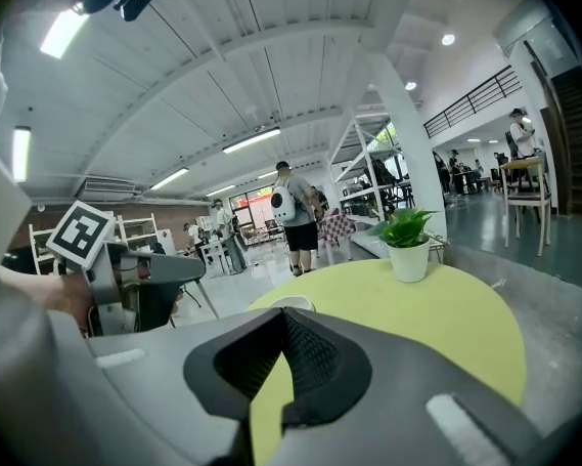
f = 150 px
d(the surface at (197, 204), the surface at (182, 270)): 4.9 m
d(the surface at (354, 298), the surface at (206, 307)): 2.1 m
d(the surface at (183, 215), the surface at (400, 140)): 5.2 m
